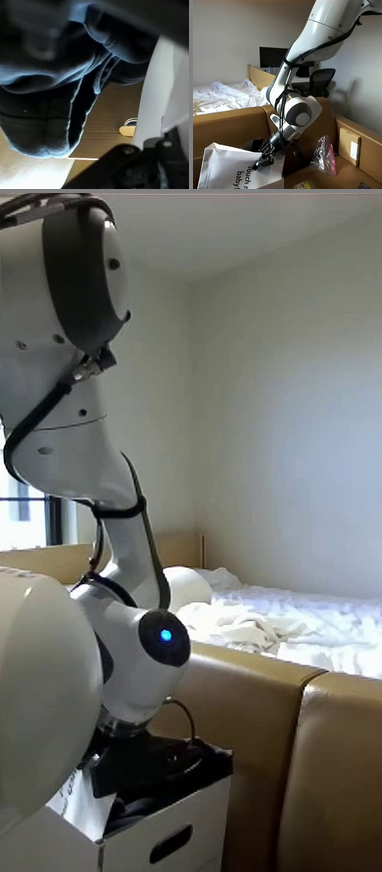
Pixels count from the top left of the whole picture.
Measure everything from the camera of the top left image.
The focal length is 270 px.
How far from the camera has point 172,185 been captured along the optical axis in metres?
0.086

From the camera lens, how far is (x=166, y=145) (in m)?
0.120

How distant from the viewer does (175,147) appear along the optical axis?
0.385 feet

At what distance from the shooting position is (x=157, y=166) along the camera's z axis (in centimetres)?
9.8

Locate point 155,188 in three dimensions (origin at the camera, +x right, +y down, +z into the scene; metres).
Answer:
(0.023, 0.036, 0.099)

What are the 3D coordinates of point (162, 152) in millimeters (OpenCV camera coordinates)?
(30, 26, 115)

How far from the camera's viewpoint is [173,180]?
89 millimetres

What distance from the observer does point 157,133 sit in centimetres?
15.1

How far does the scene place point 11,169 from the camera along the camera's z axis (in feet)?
1.460

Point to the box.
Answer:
(105, 118)

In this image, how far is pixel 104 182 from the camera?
0.327 ft
